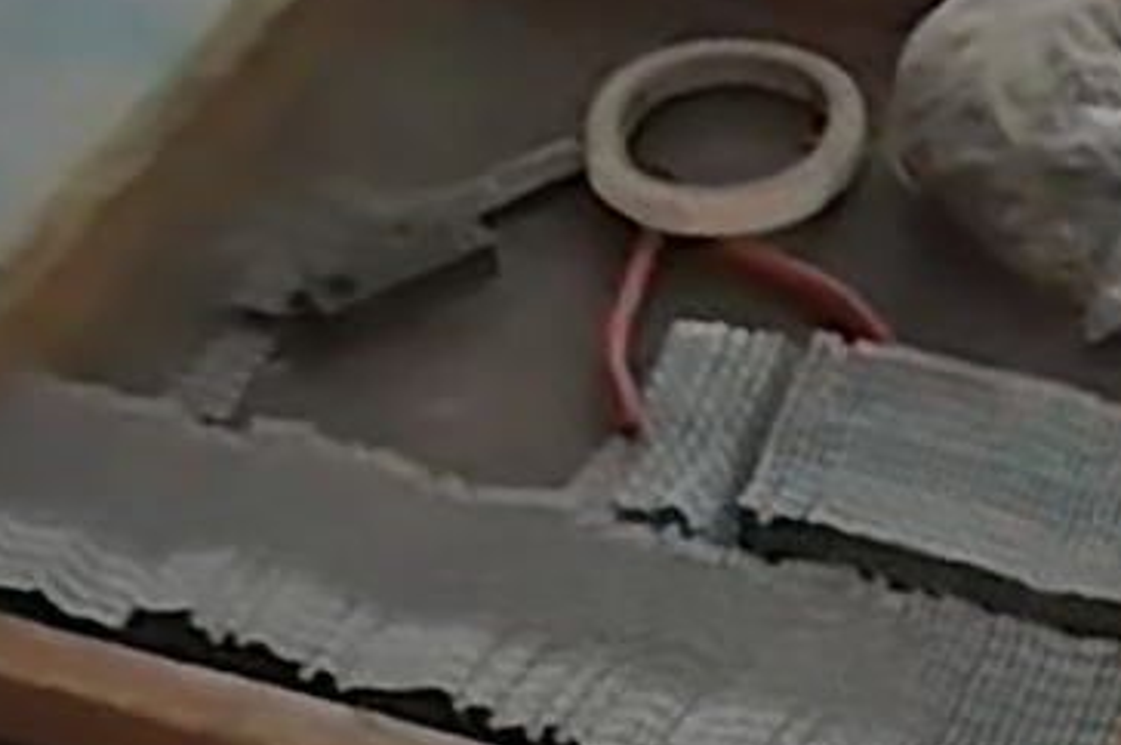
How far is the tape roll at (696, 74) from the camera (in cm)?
81.9
